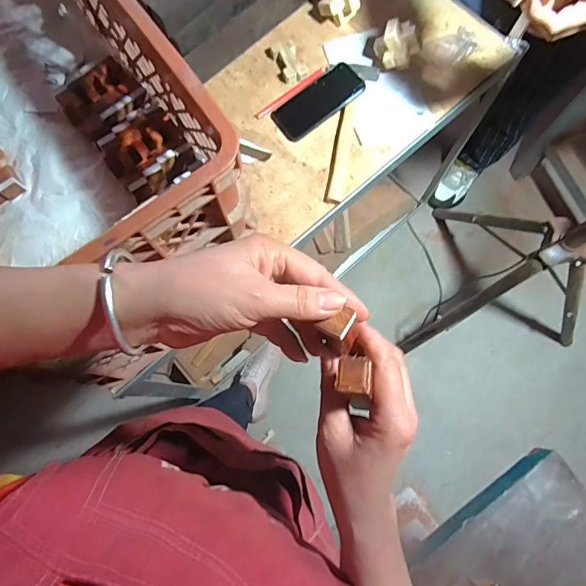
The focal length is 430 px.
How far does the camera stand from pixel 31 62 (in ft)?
1.864

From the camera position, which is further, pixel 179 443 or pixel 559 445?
pixel 559 445

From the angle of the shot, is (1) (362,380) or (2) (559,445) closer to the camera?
(1) (362,380)

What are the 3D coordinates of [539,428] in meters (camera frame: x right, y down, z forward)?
(0.785, 0.434, 1.372)

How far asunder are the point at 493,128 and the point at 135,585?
141.9cm

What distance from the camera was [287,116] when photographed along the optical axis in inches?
30.43

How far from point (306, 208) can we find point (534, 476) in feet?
1.749

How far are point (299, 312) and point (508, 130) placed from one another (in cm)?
120.3

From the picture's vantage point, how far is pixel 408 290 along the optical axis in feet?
4.873

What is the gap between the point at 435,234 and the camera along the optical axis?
5.046ft

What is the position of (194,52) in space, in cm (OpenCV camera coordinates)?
(-18.0, -43.8, 77.1)

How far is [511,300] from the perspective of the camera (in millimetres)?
1517

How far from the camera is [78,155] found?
1.741ft

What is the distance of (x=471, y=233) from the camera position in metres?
1.536

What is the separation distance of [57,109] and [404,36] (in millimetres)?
576

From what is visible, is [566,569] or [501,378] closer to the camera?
[566,569]

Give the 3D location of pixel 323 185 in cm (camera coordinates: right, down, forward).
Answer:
(5.3, -18.8, 74.3)

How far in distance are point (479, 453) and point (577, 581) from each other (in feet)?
2.699

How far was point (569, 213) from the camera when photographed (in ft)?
4.765

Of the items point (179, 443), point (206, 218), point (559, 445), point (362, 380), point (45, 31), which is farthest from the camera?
point (559, 445)

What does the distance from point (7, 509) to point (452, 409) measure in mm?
1410

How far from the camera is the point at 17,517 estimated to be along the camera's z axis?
0.213 meters

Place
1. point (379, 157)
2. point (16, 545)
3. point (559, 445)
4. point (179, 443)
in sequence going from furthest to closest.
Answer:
point (559, 445) > point (379, 157) > point (179, 443) > point (16, 545)
